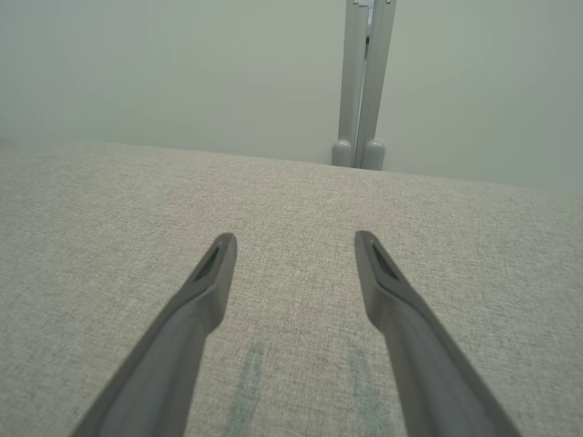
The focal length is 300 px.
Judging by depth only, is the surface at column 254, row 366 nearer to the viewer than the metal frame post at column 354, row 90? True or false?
true
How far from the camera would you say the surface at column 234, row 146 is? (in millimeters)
631
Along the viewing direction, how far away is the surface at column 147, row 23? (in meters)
0.506
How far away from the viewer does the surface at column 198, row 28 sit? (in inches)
19.6
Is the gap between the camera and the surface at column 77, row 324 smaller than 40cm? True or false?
true
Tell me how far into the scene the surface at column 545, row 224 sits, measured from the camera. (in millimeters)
215
